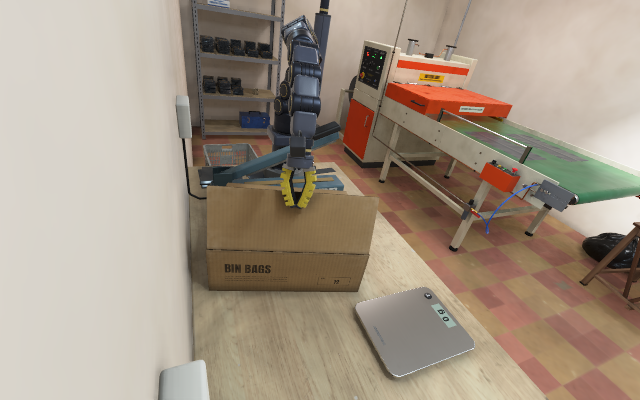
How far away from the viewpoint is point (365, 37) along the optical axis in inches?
155.99

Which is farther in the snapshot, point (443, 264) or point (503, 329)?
point (443, 264)

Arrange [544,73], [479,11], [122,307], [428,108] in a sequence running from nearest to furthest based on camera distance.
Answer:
[122,307] < [428,108] < [544,73] < [479,11]

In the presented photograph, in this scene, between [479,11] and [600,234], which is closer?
[600,234]

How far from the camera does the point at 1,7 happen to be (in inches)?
2.43

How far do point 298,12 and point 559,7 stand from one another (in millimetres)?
2763

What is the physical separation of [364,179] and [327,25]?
2.348m

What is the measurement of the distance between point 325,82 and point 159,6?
3887 millimetres

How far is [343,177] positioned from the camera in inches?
47.87

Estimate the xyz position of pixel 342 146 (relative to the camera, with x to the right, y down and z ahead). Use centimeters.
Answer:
(30.8, -73.3, 395.9)

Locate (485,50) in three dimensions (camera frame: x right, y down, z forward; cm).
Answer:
(210.5, -190.1, 367.3)

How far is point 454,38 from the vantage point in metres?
4.083

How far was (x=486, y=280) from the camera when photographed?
2.112m

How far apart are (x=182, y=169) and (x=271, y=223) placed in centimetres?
34.4

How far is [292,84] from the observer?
518 millimetres

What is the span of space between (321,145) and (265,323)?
0.558m

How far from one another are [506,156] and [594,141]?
5.503 ft

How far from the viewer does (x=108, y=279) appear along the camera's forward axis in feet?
0.374

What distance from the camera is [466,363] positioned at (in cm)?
59.0

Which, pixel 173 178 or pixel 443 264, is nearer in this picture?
pixel 173 178

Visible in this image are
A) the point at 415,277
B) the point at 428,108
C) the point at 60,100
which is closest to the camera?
the point at 60,100

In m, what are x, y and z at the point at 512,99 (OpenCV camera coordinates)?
(2.275, -1.188, 3.413)

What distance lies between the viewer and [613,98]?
259.6 cm
